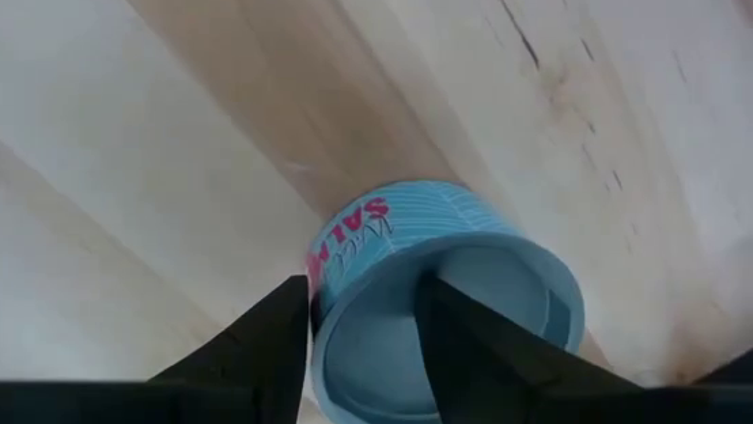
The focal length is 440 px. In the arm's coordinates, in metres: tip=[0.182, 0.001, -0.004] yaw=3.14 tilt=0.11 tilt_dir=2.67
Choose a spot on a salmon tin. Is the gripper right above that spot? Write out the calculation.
Salmon tin: at (381, 339)
Where the gripper would land: (365, 297)
Error right in the image ~ 0.004 m
Error up in the image ~ -0.011 m
Image right, in the arm's axes = (cos(yaw), sin(yaw)) = (cos(3.14), sin(3.14)) = (-1.000, 0.002)
Image up, in the arm's axes = (-sin(yaw), cos(yaw)) = (-0.002, -1.000)
Move = error right * image right + error up * image up = 0.004 * (-1.000, 0.002) + (-0.011) * (-0.002, -1.000) = (-0.004, 0.011) m
New position = tip + move = (0.182, 0.001) + (-0.004, 0.011) = (0.178, 0.012) m
Distance to move = sqrt((-0.004)**2 + 0.011**2) = 0.012 m
Lined up (within 0.02 m)? 0.012 < 0.02, so yes
